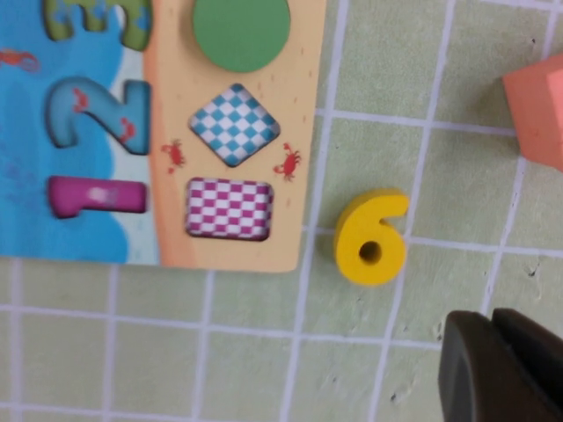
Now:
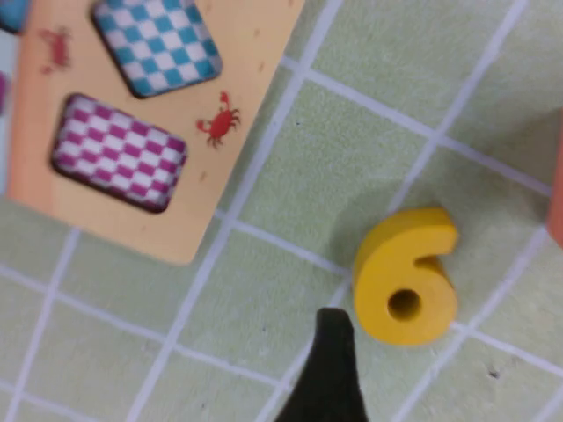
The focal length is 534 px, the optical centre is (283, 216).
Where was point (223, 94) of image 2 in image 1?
[285, 144]
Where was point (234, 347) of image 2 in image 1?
[344, 322]
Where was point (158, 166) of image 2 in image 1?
[255, 209]
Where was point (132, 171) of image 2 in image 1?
[238, 219]
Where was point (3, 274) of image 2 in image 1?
[167, 326]
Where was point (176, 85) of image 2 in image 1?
[252, 151]
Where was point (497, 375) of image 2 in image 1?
[534, 274]
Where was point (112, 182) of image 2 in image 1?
[227, 231]
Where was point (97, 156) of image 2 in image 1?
[213, 217]
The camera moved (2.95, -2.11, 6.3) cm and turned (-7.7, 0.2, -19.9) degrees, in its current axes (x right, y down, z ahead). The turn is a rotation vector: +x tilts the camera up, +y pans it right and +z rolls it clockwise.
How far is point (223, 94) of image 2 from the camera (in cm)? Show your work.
Same point in image 1: (285, 144)
Lens distortion: small
Corrected for the turn = (285, 144) rotated by (7.7, -0.2, 19.9) degrees = (321, 75)
Parallax in x = 321 - 223 = 98 px
Pixels from centre = 321 - 283 = 38 px
Depth = (focal length * move right - pixels from centre * move ahead) / parallax = (534 * 2.95 - 38 * 6.3) / 98 = (1575.3 - 239.4) / 98 = 1335.9 / 98 = 13.6 cm
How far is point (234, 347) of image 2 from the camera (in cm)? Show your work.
Same point in image 1: (344, 322)
Lens distortion: small
Corrected for the turn = (344, 322) rotated by (7.7, -0.2, 19.9) degrees = (314, 264)
Parallax in y = 264 - 347 = -83 px
Pixels from centre = 264 - 216 = 48 px
Depth = (focal length * move down - pixels from centre * move ahead) / parallax = (534 * (-2.11) - 48 * 6.3) / (-83) = (-1126.74 - 302.4) / (-83) = -1429.14 / (-83) = 17.2 cm
